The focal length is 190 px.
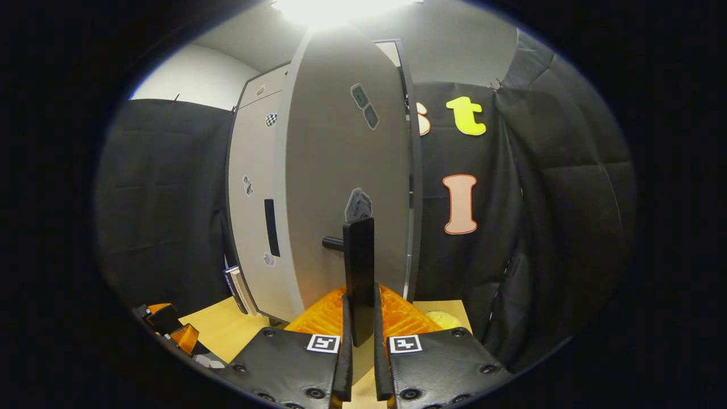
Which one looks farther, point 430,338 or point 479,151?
point 479,151

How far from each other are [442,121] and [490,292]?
2.734 ft

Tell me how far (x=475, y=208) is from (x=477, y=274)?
1.009 ft

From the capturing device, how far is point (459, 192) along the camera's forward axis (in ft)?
1.936

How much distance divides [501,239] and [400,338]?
0.717 metres

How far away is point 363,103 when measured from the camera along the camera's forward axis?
0.159m

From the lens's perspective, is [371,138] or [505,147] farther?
[505,147]

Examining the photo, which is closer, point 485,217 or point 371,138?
point 371,138

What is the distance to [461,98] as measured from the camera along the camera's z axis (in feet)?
1.771

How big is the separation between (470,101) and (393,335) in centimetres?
85.2

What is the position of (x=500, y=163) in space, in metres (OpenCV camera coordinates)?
(0.514, -0.197, 0.530)

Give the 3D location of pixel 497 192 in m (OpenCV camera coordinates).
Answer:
(0.496, -0.071, 0.547)

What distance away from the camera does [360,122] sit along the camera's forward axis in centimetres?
15.9

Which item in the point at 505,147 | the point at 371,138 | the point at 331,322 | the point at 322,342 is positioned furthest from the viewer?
the point at 505,147

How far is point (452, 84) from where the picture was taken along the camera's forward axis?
537 millimetres

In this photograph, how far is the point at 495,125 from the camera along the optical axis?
51.6cm

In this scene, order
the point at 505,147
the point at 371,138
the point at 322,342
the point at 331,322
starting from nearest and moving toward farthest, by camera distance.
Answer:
the point at 322,342, the point at 331,322, the point at 371,138, the point at 505,147

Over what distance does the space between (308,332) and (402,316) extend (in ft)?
0.192

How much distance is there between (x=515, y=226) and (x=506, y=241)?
7.7 centimetres

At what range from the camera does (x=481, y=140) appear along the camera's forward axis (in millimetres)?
543

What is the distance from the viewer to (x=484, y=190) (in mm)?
563

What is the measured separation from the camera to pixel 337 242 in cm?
13.0

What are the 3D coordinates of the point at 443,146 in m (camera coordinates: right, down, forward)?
(0.289, -0.261, 0.588)
